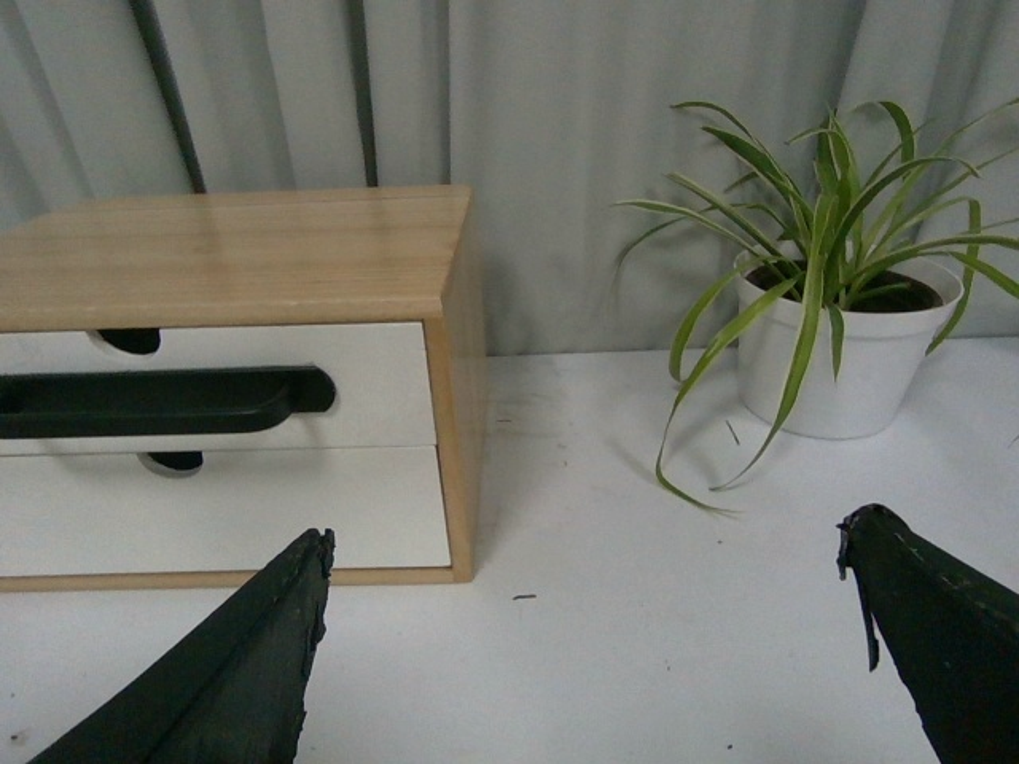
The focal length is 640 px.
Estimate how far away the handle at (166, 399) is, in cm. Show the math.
True size ~ 3.5 cm
Edge pixels: (166, 372), (168, 434)
Apparent size = sqrt((168 - 166)**2 + (434 - 372)**2) = 62 px
Depth = focal length * true size / apparent size = 640 * 3.5 / 62 = 36.1 cm
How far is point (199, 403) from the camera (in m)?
0.34
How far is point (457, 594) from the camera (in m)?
0.43
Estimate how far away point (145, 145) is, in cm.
56.5
